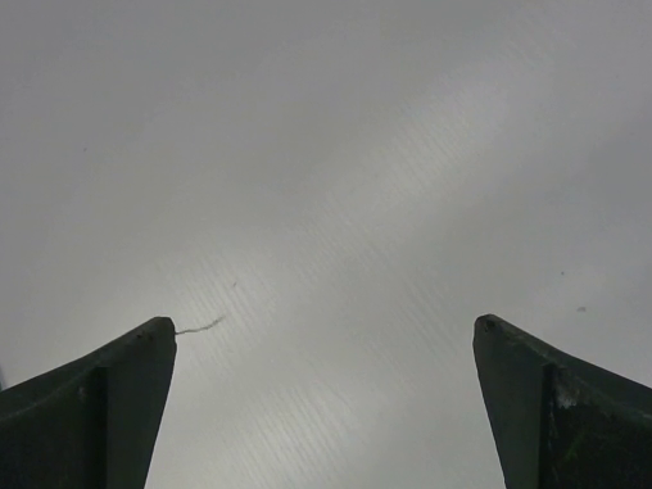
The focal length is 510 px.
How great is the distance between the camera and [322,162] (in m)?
0.31

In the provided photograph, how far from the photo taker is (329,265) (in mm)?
301

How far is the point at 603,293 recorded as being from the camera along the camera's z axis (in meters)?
0.25

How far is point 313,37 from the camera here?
319mm

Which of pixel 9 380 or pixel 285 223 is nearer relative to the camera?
pixel 285 223

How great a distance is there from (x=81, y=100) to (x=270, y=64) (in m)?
0.16

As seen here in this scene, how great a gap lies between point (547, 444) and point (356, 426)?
20.1 cm

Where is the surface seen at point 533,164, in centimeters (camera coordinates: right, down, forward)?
(10.9, -4.2, 26.7)

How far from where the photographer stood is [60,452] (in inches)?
3.31

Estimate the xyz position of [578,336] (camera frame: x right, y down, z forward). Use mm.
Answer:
(128, 47, 251)

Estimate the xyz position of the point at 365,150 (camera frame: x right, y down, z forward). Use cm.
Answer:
(2.3, -5.5, 30.0)

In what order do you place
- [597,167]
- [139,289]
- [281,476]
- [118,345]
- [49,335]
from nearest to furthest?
[118,345]
[597,167]
[281,476]
[139,289]
[49,335]

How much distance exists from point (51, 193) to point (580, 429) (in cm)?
39.9

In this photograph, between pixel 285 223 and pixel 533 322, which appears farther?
pixel 285 223

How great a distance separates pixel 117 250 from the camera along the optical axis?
1.175 feet

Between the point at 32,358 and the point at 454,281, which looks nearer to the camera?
the point at 454,281

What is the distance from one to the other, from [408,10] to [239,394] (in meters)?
0.25

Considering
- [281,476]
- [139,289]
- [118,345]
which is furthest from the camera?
[139,289]

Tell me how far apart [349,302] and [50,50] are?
31.3 cm

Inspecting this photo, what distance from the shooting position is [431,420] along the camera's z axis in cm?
27.2

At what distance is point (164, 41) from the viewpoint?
0.36m

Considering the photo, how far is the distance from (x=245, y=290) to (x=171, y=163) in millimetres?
105

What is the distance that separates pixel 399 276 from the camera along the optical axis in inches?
11.25
